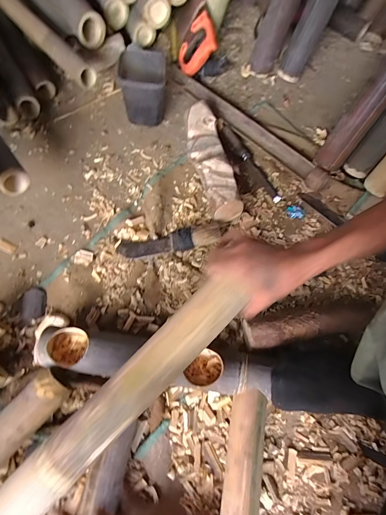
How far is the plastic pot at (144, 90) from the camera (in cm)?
75.5
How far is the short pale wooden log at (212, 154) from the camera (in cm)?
71.9
